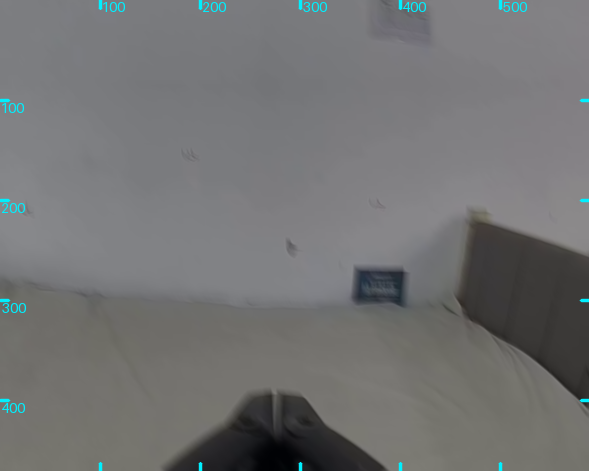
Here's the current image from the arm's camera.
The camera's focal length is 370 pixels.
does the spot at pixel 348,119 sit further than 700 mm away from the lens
Yes

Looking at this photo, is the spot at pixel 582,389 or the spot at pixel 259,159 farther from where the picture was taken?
spot at pixel 259,159

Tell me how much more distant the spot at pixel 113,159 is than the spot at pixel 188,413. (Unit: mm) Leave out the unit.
540

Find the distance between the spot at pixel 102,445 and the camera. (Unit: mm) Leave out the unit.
471

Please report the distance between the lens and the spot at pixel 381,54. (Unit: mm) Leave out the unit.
1115

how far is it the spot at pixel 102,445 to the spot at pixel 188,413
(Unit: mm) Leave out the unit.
164

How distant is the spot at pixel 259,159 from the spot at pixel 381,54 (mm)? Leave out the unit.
536

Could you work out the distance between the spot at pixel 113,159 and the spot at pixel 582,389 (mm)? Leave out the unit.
1411

